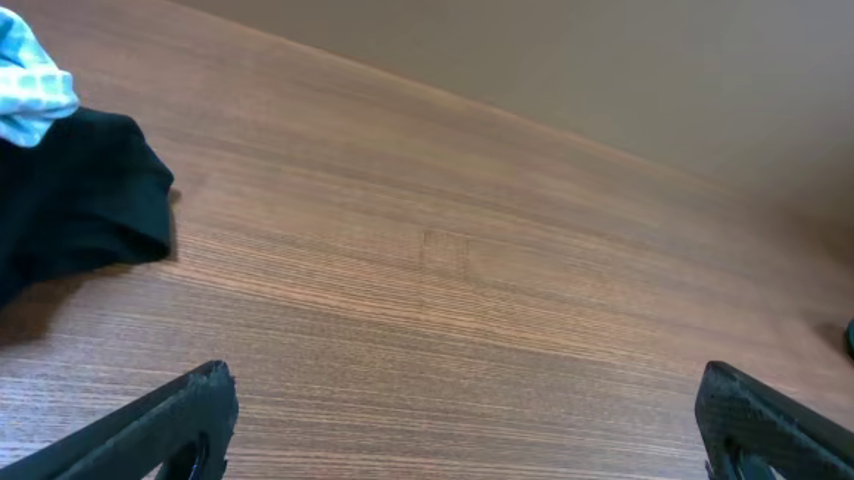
Query: What's the remaining forward stroke to the dark cloth @ <84, 184>? In centimeters, please. A rough figure will do.
Result: 16 cm
Query: What's the lateral misalignment of the dark cloth @ <84, 184> relative to the jaws? In centimeters, please. A rough figure will do.
Result: left 20 cm
